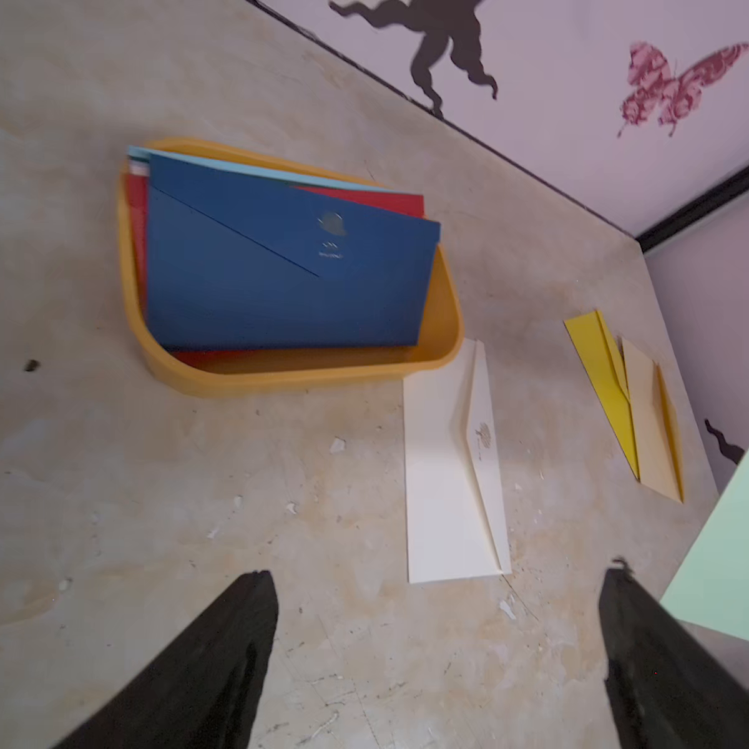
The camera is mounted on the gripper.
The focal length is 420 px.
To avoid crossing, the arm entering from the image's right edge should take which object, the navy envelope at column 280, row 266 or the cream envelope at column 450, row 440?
the cream envelope

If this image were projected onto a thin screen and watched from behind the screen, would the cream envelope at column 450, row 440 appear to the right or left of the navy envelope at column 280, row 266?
left

